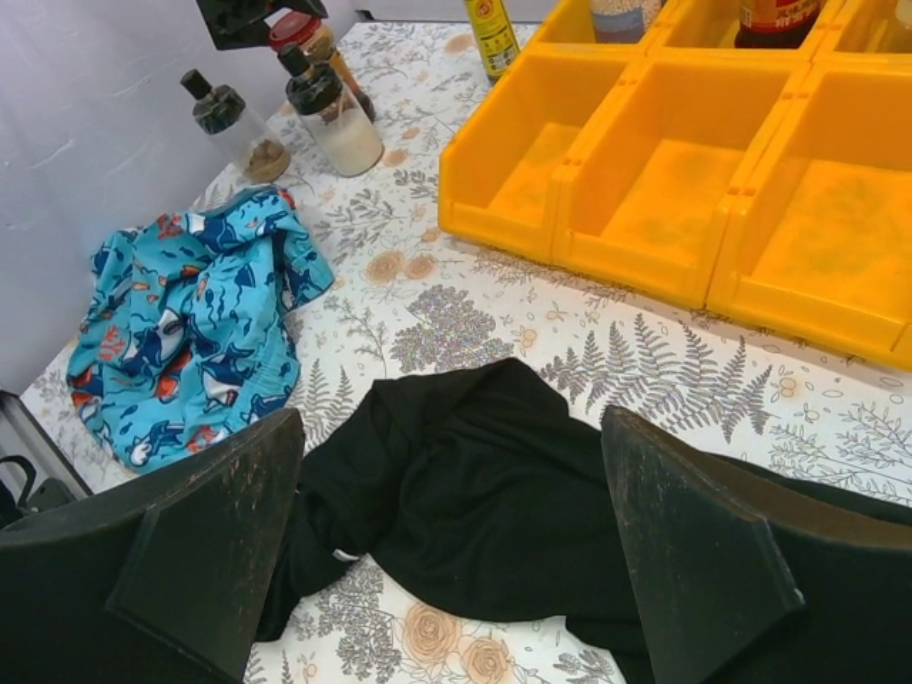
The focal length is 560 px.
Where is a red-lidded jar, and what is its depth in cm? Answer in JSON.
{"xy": [302, 29], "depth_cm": 59.3}
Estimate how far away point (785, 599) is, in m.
0.065
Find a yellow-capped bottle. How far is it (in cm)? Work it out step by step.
Pixel: (495, 60)
Endpoints: (477, 41), (511, 30)
Size in pixels = √((511 - 477)² + (41 - 30)²) = 36 px
Real size ≈ 3.7 cm
Distance from the camera = focal length · real size / size in pixels = 560 · 3.7 / 36 = 57.6 cm
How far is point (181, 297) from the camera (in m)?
0.554
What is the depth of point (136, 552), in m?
0.073
